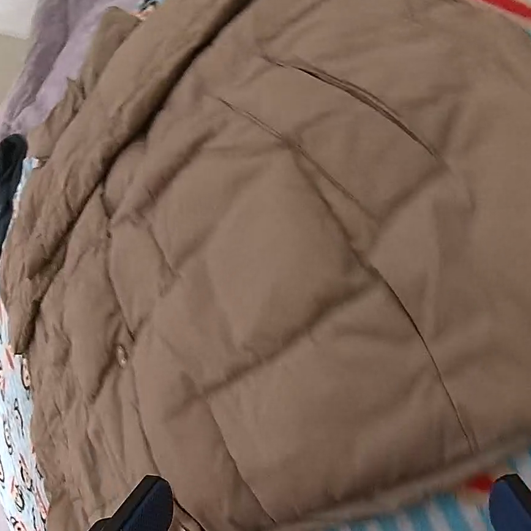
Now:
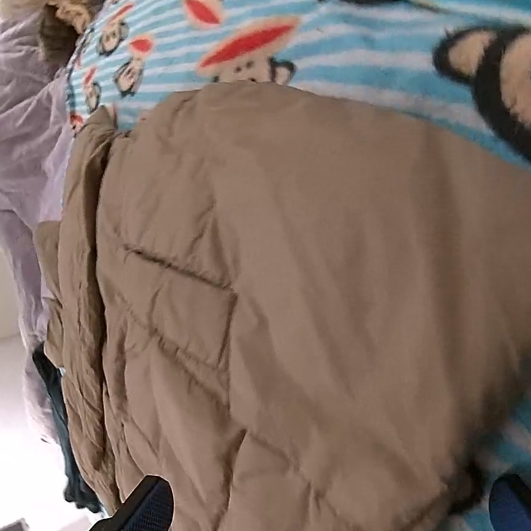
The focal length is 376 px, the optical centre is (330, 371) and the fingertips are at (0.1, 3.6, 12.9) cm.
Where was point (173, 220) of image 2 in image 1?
[394, 69]
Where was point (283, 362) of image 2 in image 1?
[481, 249]
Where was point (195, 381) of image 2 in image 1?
[334, 216]
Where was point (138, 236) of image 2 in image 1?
[319, 57]
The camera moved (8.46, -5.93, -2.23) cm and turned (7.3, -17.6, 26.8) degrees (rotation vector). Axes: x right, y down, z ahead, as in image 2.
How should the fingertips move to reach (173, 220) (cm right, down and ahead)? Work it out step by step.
Match in image 1: (394, 69)
Lens distortion: noticeable, but triangulation still works here
With the camera's turn undone = (394, 69) rotated by (-7.3, 17.6, -26.8) degrees = (374, 107)
Disparity in x = 374 - 173 = 201 px
Pixels from centre = 374 - 330 = 44 px
Depth = (focal length × move right - pixels from centre × move ahead) / disparity = (376 × 8.46 - 44 × (-2.23)) / 201 = (3180.96 - (-98.12)) / 201 = 3279.08 / 201 = 16.3 cm
Right of the camera ≈ -7.7 cm
Down from the camera ≈ -7.4 cm
Offset = (right, down, depth) - fingertips = (-7.7, -7.4, 16.3) - (0.1, 3.6, 12.9) = (-7.8, -11.0, 3.4) cm
Would the fingertips close on that exact spot? no
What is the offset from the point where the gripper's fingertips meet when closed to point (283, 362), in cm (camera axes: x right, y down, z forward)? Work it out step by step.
Match in image 1: (481, 249)
Lens distortion: noticeable, but triangulation still works here
With the camera's turn undone = (481, 249) rotated by (-7.3, 17.6, -26.8) degrees = (548, 195)
Disparity in x = 548 - 283 = 265 px
Pixels from centre = 548 - 330 = 218 px
Depth = (focal length × move right - pixels from centre × move ahead) / disparity = (376 × 8.46 - 218 × (-2.23)) / 265 = (3180.96 - (-486.14)) / 265 = 3667.1 / 265 = 13.8 cm
Right of the camera = (x - centre x) × depth / focal length = (283 - 330) × 13.8 / 376 = -1.7 cm
Down from the camera = (y - centre y) × depth / focal length = (362 - 371) × 13.8 / 376 = -0.3 cm
Offset = (right, down, depth) - fingertips = (-1.7, -0.3, 13.8) - (0.1, 3.6, 12.9) = (-1.8, -3.9, 0.9) cm
Would the fingertips close on that exact spot? no
